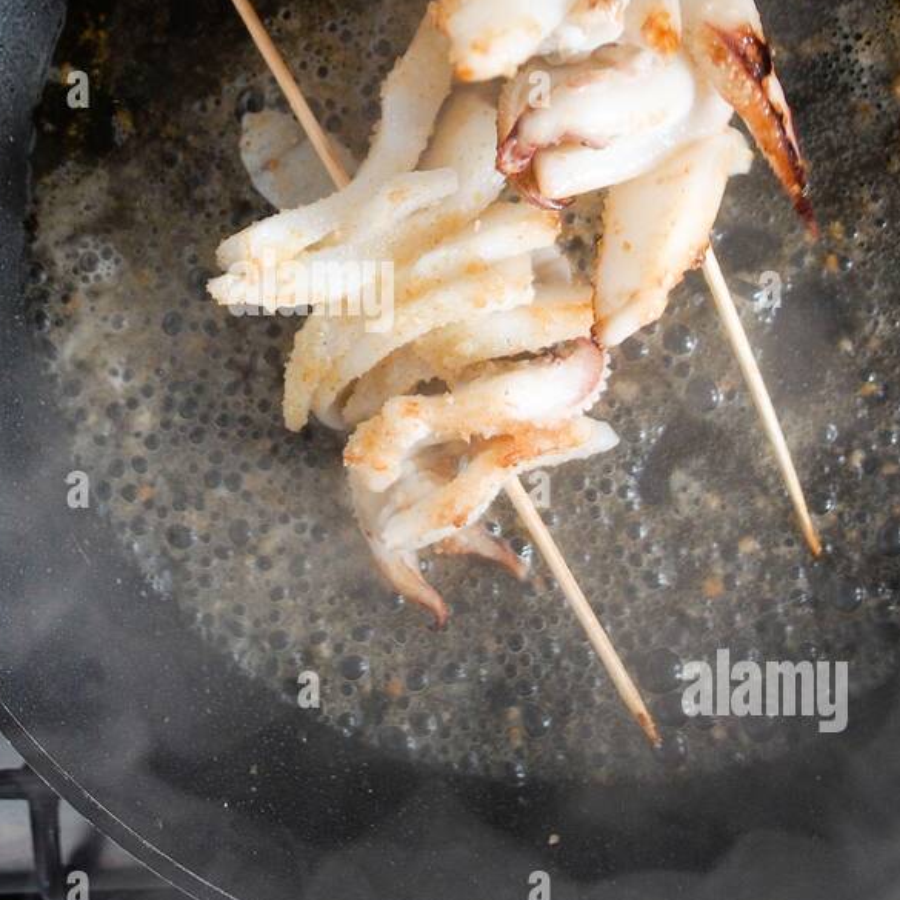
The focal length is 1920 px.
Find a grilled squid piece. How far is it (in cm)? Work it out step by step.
Location: (431, 323)
Edges: (396, 65), (443, 617)
Size in pixels = √((443 - 396)² + (617 - 65)²) = 554 px
Physical size ≈ 11.0 cm
Distance = focal length × physical size / size in pixels = 1920 × 11.0 / 554 = 38.1 cm
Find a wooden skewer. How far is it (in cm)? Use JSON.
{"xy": [705, 263], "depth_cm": 38.5}
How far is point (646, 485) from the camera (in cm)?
42.5
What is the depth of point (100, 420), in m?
0.426
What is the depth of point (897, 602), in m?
0.423
